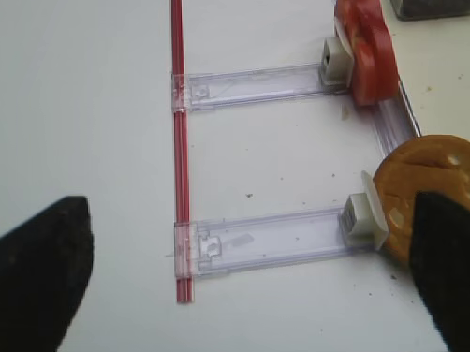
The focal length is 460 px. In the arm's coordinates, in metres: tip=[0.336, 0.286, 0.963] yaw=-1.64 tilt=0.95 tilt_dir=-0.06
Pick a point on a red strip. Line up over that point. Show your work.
Red strip: pixel (180, 124)
Spot straight below the gripper: (250, 340)
Error right in the picture: about -0.059 m
Error up in the picture: about 0.164 m
Picture right, in the arm's axes = (cos(yaw), sin(yaw)) = (cos(-1.64), sin(-1.64)) = (-0.069, -0.998)
Picture up, in the arm's axes = (-sin(yaw), cos(yaw)) = (0.998, -0.069)
Move = error right * picture right + error up * picture up = -0.059 * (-0.069, -0.998) + 0.164 * (0.998, -0.069) = (0.168, 0.048) m
New position = tip + move = (0.336, 0.286) + (0.168, 0.048) = (0.504, 0.334) m
Length of the move = sqrt(0.168^2 + 0.048^2) = 0.175 m
Lined up before the move (within 0.02 m)? 0.175 >= 0.02, so no
